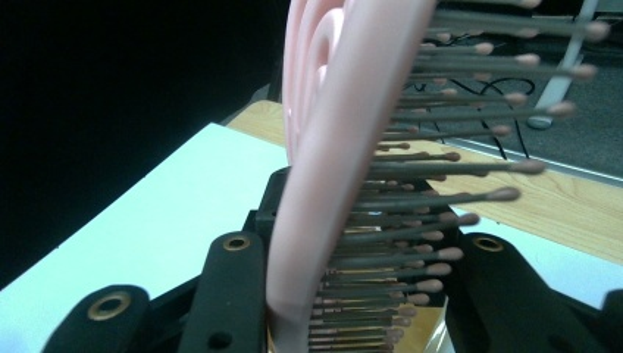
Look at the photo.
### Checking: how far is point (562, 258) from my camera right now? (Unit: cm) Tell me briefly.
Around 23.5 cm.

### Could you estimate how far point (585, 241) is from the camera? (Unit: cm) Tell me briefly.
Around 25.8 cm.

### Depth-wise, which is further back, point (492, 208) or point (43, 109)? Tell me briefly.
Farther: point (43, 109)

